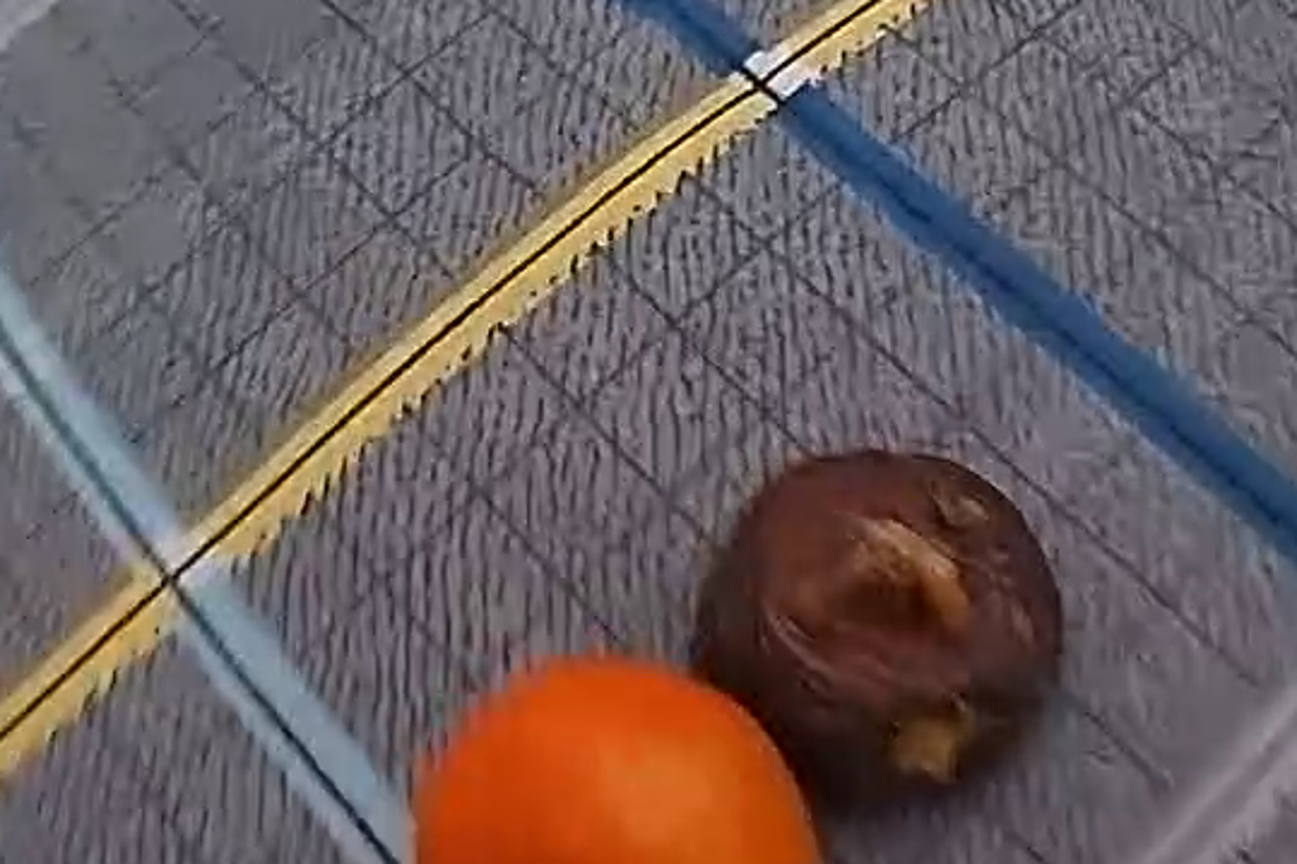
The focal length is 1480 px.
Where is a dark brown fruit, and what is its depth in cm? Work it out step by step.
Pixel: (881, 605)
Edges: (764, 486), (1006, 750)
Apparent size = √((1006 − 764)² + (750 − 486)²) = 358 px
True size ≈ 3.7 cm
Depth = focal length × true size / apparent size = 1480 × 3.7 / 358 = 15.3 cm
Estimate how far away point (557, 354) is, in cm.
18.5
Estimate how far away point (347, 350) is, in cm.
18.8
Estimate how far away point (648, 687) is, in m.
0.138
